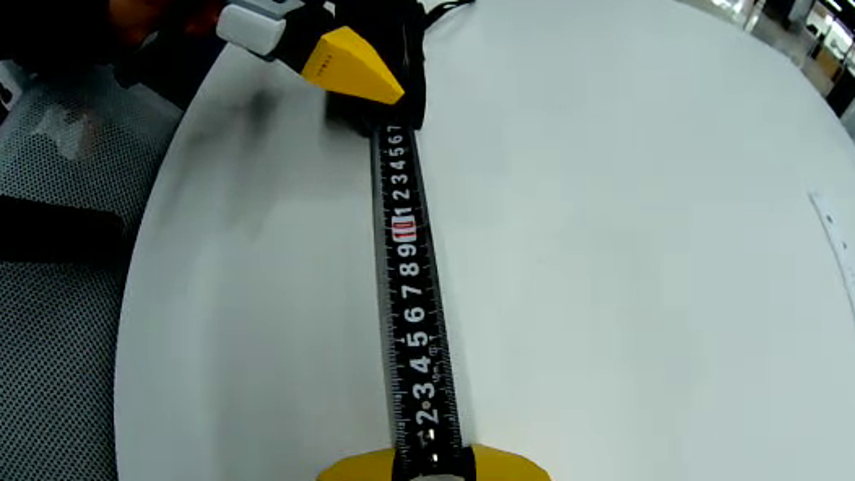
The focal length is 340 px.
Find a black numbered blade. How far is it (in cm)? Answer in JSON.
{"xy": [428, 444], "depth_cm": 10.7}
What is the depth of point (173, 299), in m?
0.157
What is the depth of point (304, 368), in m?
0.141
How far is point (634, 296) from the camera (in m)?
0.146
